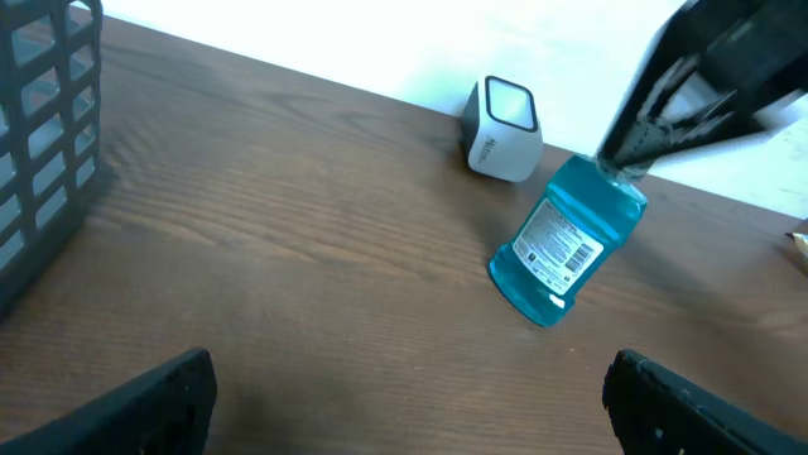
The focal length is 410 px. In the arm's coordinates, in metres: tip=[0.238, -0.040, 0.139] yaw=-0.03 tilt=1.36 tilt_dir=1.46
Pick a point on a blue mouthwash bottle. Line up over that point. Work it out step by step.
Blue mouthwash bottle: pixel (563, 253)
Going straight down, the gripper lands: below the picture
Gap right in the picture ≈ 0.155 m
Gap up in the picture ≈ 0.179 m
Picture right, in the arm's axes = (cos(yaw), sin(yaw)) = (cos(-0.03), sin(-0.03)) = (1.000, -0.030)
Picture up, in the arm's axes = (-sin(yaw), cos(yaw)) = (0.030, 1.000)
Move = gap right · picture right + gap up · picture up = 0.155 · (1.000, -0.030) + 0.179 · (0.030, 1.000) = (0.160, 0.174) m
Goal = tip + move = (0.238, -0.040) + (0.160, 0.174) = (0.398, 0.134) m
Length of the move = √(0.160² + 0.174²) = 0.236 m
Lined up already (within 0.02 m)? 0.236 ≥ 0.02, so no
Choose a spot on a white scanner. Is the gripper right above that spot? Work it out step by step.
White scanner: pixel (501, 127)
Going straight down, the gripper lands: below the picture
Gap right in the picture ≈ 0.146 m
Gap up in the picture ≈ 0.397 m
Picture right, in the arm's axes = (cos(yaw), sin(yaw)) = (cos(-0.03), sin(-0.03)) = (1.000, -0.030)
Picture up, in the arm's axes = (-sin(yaw), cos(yaw)) = (0.030, 1.000)
Move = gap right · picture right + gap up · picture up = 0.146 · (1.000, -0.030) + 0.397 · (0.030, 1.000) = (0.158, 0.393) m
Goal = tip + move = (0.238, -0.040) + (0.158, 0.393) = (0.396, 0.353) m
Length of the move = √(0.158² + 0.393²) = 0.424 m
Lined up (within 0.02 m)? 0.424 ≥ 0.02, so no
